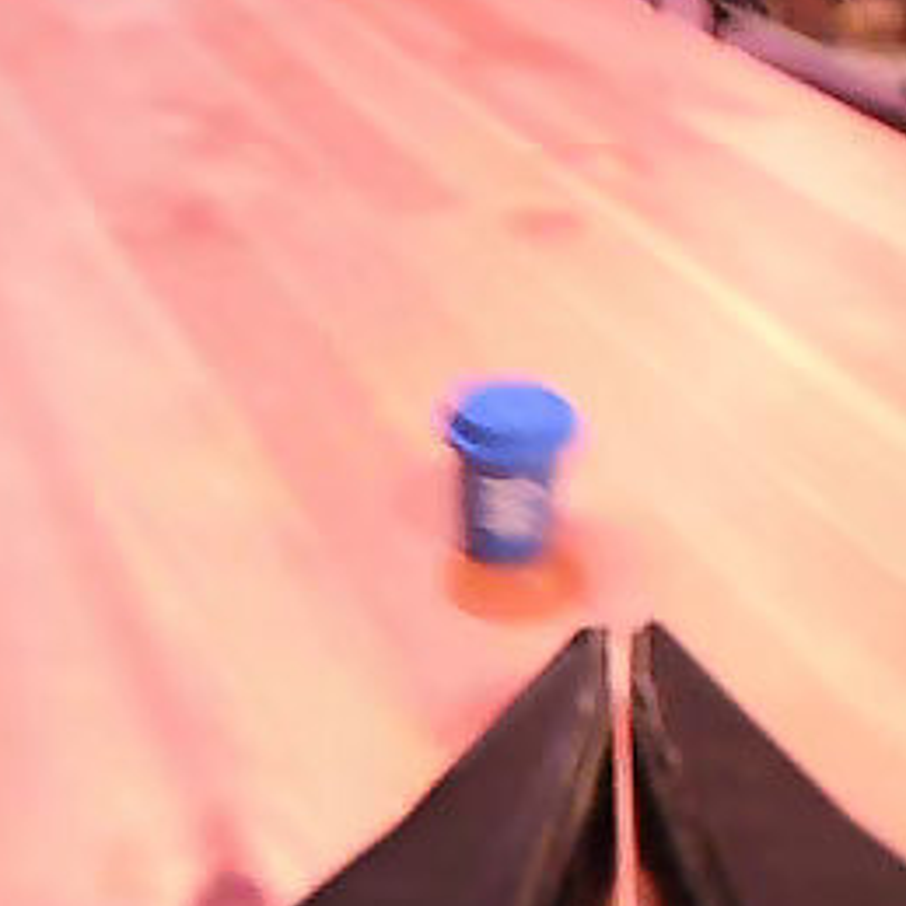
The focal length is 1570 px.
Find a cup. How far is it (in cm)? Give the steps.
Pixel: (508, 425)
Opposite edges: (512, 383), (512, 564)
Span in the image = 564 - 383 = 181 px
Real span ≈ 4.8 cm
Distance from the camera = focal length × real span / span in the image = 1570 × 4.8 / 181 = 41.6 cm
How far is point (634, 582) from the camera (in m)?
0.41
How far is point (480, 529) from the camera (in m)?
0.41
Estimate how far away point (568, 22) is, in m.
0.87
